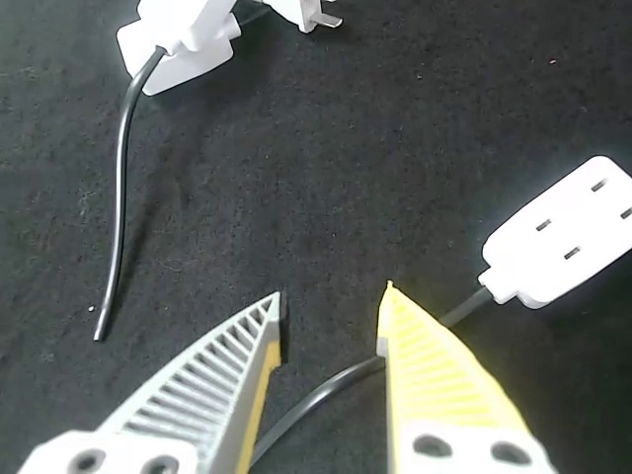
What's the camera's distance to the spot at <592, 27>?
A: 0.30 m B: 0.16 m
B
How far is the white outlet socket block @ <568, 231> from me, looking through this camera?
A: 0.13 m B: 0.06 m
A
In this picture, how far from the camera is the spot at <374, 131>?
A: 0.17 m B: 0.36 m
A
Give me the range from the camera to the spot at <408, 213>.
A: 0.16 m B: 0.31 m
A
